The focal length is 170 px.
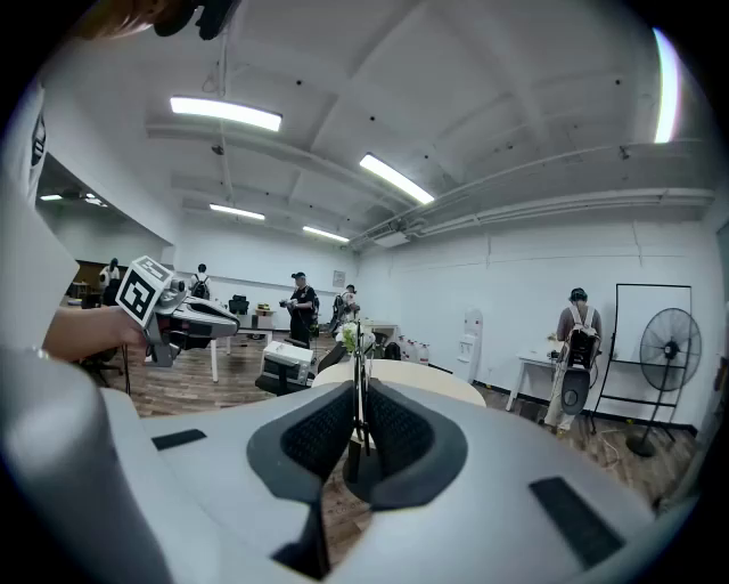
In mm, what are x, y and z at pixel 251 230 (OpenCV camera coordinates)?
(-3014, -1723, 3941)

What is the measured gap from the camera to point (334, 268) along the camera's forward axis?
17.585 feet

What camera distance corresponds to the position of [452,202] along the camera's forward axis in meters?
2.652

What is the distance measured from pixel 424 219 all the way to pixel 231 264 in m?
4.711

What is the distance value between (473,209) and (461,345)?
2.484 meters

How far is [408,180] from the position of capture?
1898mm

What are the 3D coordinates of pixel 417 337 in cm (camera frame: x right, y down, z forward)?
(115.2, 90.0, 359.0)

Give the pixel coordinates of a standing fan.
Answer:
(668, 342)

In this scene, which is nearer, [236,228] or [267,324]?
[267,324]

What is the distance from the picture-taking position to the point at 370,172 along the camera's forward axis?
104.87 inches

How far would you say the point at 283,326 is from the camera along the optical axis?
4569mm

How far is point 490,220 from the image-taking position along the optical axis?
86.73 inches

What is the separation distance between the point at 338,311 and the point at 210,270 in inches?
138.19

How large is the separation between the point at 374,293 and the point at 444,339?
2465 mm

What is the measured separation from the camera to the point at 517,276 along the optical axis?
6.985 ft

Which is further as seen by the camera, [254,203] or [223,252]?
[223,252]

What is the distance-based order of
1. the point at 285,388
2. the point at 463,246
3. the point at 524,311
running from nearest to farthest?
the point at 285,388 → the point at 524,311 → the point at 463,246

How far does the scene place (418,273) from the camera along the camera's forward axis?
148.79 inches
